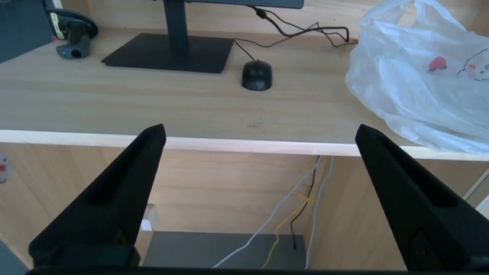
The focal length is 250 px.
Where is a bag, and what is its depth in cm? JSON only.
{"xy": [418, 73], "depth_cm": 30.1}
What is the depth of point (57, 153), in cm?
58.3
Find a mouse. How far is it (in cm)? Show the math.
Pixel: (257, 69)
Edge pixels: (242, 75), (272, 75)
Apparent size = 272 - 242 = 30 px
Real size ≈ 5.2 cm
Distance = focal length × real size / apparent size = 250 × 5.2 / 30 = 43.3 cm
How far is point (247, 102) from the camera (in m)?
0.39
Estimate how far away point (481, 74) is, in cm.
41.3
